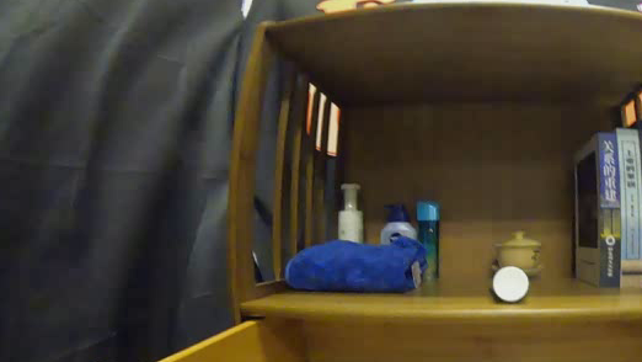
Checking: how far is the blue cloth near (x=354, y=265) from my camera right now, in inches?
20.4 inches
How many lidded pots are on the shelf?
Just one
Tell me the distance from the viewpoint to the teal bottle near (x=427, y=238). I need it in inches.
27.3 inches
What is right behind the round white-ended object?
A small tan lidded pot is right behind it.
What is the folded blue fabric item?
Towel
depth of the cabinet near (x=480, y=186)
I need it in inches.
28.3 inches
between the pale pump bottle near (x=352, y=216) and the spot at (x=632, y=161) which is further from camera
the pale pump bottle near (x=352, y=216)
